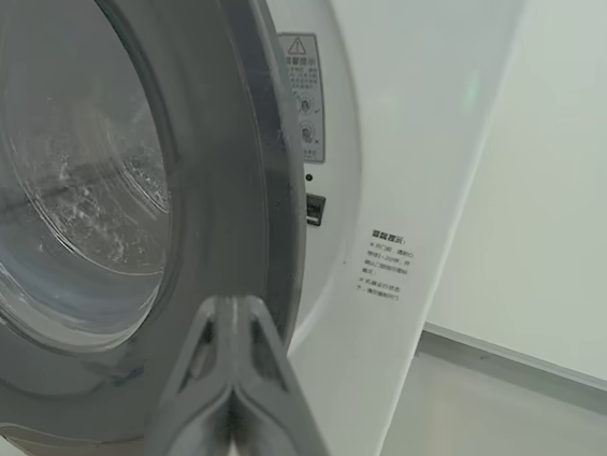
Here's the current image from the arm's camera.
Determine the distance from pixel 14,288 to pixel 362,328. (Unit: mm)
They're about 304 mm apart.
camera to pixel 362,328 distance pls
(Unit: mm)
361 mm or so.
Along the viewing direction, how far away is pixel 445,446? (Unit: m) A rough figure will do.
It's 0.83 m away.
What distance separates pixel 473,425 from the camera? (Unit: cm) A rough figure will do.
Somewhere near 89 cm.
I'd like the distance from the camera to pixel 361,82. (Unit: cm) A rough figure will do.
That's 31 cm.
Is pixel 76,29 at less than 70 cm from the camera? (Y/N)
Y
